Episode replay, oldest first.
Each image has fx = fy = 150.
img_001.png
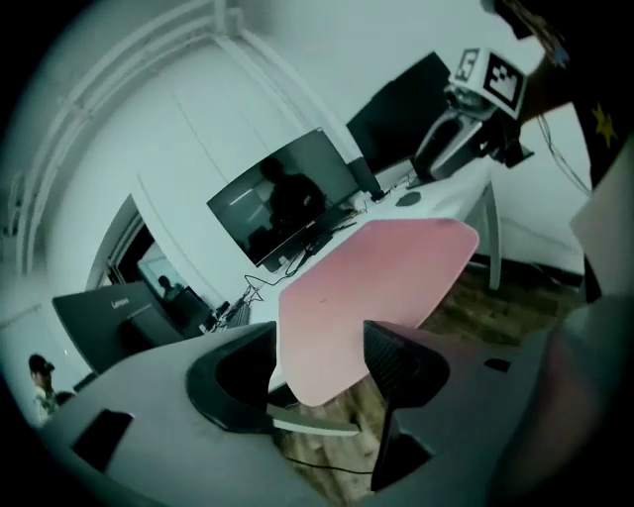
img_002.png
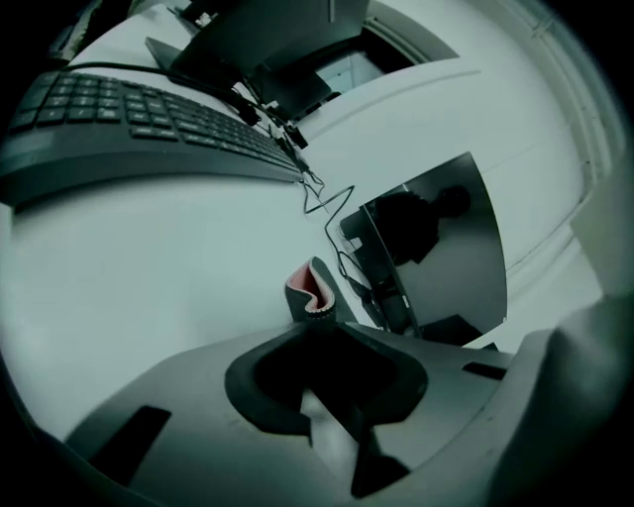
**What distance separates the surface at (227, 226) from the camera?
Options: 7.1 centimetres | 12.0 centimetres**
12.0 centimetres

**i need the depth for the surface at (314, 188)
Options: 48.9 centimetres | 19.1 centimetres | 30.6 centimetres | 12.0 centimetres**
48.9 centimetres

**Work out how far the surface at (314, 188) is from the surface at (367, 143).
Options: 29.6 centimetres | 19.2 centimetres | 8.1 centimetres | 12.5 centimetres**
29.6 centimetres

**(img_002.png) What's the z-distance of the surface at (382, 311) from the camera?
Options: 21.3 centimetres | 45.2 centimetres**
45.2 centimetres

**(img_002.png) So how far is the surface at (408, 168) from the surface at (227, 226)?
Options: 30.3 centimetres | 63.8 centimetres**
63.8 centimetres

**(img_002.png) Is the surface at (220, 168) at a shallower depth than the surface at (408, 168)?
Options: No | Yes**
Yes

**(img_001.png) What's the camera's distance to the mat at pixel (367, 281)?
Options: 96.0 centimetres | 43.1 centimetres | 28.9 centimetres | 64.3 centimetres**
28.9 centimetres

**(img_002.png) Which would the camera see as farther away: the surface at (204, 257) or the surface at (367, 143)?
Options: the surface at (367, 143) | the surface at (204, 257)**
the surface at (367, 143)

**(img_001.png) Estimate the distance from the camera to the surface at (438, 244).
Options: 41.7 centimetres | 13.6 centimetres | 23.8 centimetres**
23.8 centimetres

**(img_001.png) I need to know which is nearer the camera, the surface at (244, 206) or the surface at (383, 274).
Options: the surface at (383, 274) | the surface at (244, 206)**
the surface at (383, 274)

